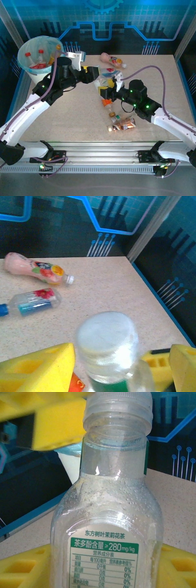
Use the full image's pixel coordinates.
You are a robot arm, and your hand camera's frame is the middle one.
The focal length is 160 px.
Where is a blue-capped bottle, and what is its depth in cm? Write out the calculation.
Position in the image: (30, 303)
Edge pixels: (25, 293), (30, 314)
Size in pixels = sqrt((30 - 25)^2 + (314 - 293)^2) = 22 px
Real size ≈ 6.2 cm
Distance from the camera = focal length * real size / size in pixels = 160 * 6.2 / 22 = 45.1 cm
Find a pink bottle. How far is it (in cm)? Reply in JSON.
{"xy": [34, 268], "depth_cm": 49.5}
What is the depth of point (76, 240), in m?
0.631
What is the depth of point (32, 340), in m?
0.421
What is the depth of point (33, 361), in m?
0.070
